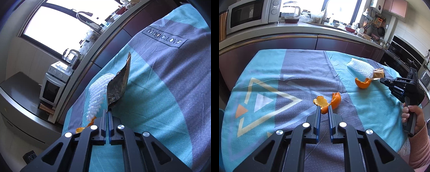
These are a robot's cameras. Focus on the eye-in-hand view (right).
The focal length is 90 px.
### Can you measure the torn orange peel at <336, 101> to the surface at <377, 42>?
Close to 190.1 cm.

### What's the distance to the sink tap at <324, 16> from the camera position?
I'd say 85.4 cm.

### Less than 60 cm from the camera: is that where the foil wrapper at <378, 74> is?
yes

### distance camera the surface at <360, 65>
Roughly 29.8 cm from the viewpoint.

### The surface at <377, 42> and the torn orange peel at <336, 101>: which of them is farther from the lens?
The more distant is the surface at <377, 42>.

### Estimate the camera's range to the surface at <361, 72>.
It's roughly 27.8 cm from the lens.

